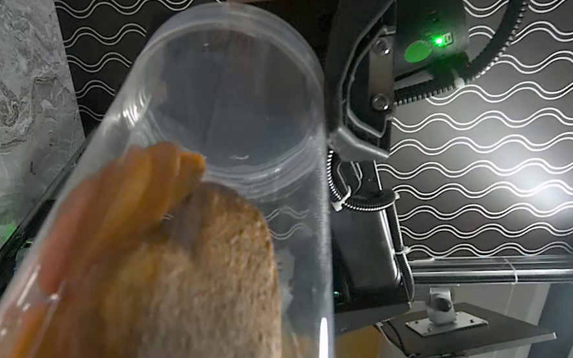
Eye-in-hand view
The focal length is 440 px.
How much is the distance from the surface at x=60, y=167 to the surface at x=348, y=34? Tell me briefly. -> Roughly 539 millimeters.
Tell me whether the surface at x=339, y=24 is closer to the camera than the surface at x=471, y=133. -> Yep
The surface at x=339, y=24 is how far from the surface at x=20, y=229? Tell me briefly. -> Approximately 462 millimeters.
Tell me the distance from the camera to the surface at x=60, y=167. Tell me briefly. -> 588 millimeters from the camera.
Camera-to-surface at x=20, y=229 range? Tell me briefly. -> It's about 478 millimeters away.
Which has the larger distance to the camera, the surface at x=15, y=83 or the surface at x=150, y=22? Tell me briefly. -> The surface at x=150, y=22 is the more distant one.
